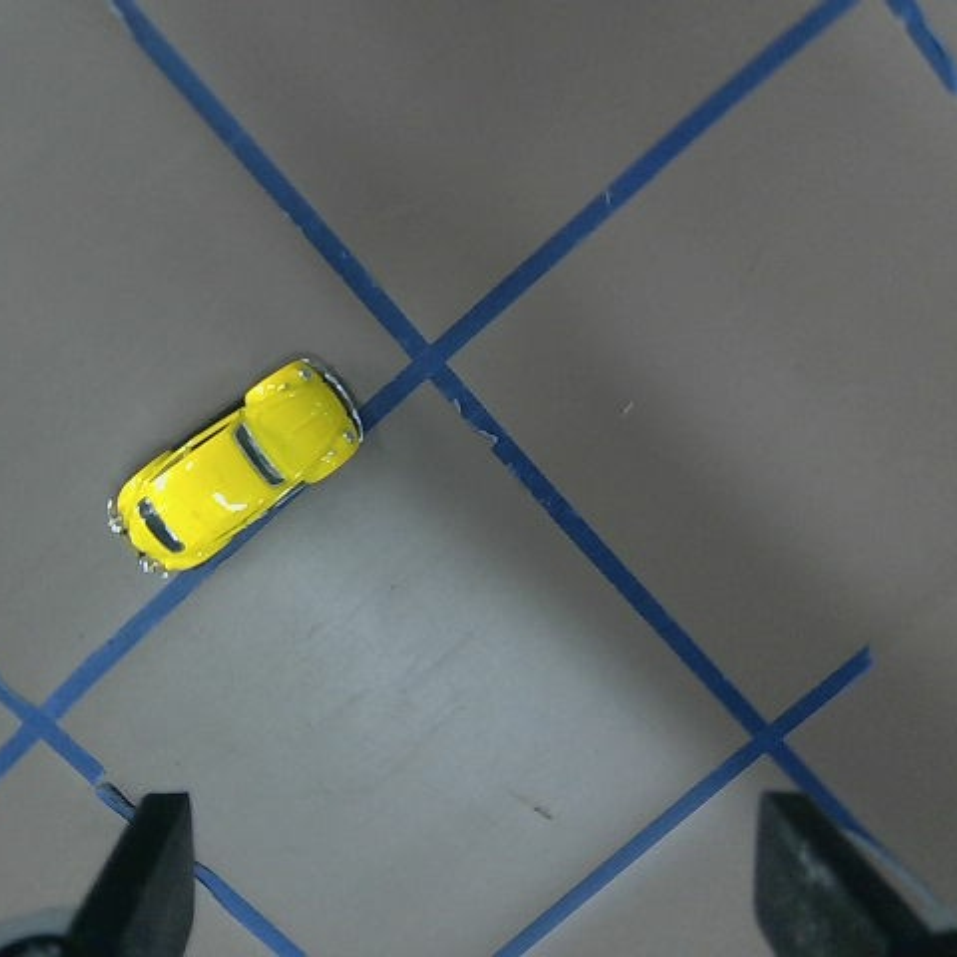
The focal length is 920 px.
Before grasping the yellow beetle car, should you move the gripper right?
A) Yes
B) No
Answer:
B) No
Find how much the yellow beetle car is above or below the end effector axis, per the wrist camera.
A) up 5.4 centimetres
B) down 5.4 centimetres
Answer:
A) up 5.4 centimetres
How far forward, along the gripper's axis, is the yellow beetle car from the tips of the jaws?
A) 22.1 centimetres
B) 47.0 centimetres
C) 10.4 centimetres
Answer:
A) 22.1 centimetres
